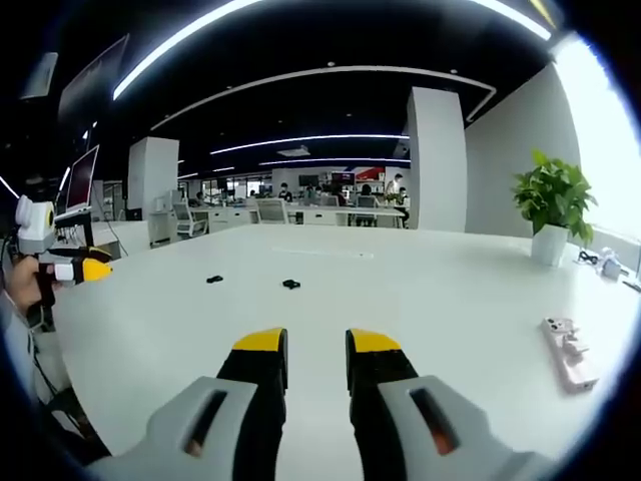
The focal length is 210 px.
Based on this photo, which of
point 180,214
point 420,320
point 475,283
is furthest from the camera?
point 180,214

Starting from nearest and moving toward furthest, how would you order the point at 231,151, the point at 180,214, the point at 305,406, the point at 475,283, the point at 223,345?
the point at 305,406
the point at 223,345
the point at 475,283
the point at 180,214
the point at 231,151

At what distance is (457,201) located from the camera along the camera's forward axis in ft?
8.200

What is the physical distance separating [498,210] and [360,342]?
2.967 metres

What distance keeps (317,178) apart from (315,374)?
5041 millimetres

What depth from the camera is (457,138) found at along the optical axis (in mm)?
2292

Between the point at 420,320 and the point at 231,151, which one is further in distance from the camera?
the point at 231,151

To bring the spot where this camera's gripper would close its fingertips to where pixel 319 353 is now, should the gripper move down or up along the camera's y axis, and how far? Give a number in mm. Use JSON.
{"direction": "down", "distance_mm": 68}

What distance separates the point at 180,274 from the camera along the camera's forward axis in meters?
0.400

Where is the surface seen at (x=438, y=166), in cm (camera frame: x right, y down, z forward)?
(161.3, -98.7, 246.1)

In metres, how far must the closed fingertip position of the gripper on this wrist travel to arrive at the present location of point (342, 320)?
0.153

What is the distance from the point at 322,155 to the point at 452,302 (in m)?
5.034

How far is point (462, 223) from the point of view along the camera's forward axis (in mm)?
2532

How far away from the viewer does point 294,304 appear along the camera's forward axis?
31.2cm

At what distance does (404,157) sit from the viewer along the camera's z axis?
15.265 ft

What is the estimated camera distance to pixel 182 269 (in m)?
0.437

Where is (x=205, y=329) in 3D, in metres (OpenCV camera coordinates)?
(-0.149, 0.118, 0.224)

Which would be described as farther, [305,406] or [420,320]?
[420,320]

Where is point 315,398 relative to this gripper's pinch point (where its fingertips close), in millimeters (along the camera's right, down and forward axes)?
(-16, 80, 13)

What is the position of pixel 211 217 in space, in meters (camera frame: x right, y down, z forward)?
(-1.726, -0.323, 2.997)

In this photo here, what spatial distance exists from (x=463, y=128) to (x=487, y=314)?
10.439 feet

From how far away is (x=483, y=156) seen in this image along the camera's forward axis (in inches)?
85.88

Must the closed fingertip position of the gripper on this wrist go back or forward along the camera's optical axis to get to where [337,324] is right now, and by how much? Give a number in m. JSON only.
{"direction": "forward", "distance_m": 0.132}

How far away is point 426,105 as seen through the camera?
7.468ft

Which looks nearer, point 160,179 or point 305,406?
point 305,406

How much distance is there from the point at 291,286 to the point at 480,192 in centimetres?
314.6

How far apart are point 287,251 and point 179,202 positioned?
335.9 cm
